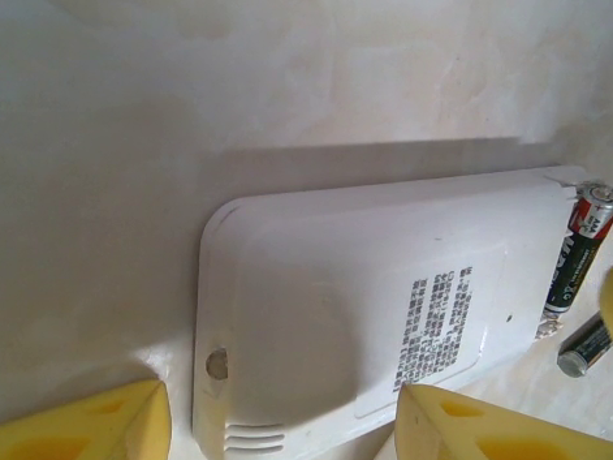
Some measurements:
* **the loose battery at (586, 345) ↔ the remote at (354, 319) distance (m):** 0.158
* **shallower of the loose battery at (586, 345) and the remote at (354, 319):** remote
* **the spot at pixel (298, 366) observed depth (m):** 0.086
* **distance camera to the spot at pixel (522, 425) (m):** 0.076
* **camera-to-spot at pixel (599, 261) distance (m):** 0.201
